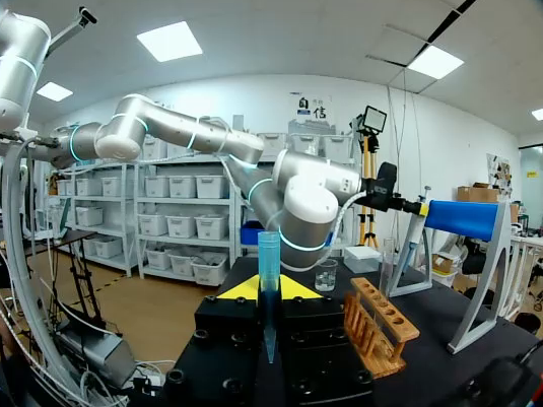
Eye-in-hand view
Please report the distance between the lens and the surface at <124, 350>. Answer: 66.3 cm.
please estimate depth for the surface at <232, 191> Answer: 204.0 cm.
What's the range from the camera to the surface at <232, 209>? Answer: 204.4 cm.
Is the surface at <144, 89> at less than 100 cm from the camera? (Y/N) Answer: N.
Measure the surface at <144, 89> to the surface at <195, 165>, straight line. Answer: 168.3 cm.
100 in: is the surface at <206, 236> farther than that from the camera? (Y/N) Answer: N.
